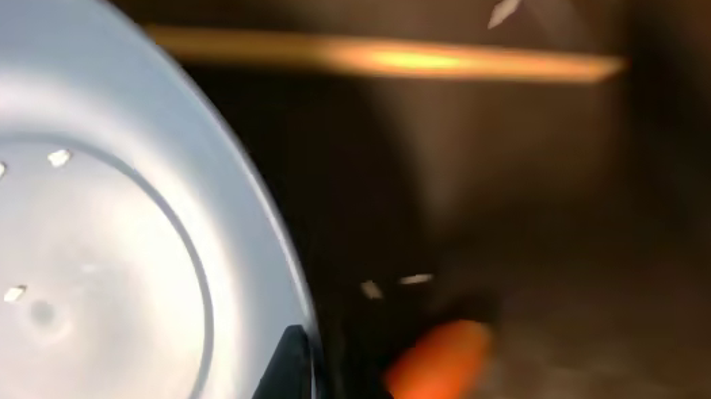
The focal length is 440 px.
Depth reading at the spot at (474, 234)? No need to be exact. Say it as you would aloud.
thirteen centimetres
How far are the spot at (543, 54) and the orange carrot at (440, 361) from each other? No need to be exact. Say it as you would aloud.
nine centimetres
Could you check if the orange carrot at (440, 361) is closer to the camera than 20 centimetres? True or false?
true
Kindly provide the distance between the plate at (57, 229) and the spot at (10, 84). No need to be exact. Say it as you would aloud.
five centimetres
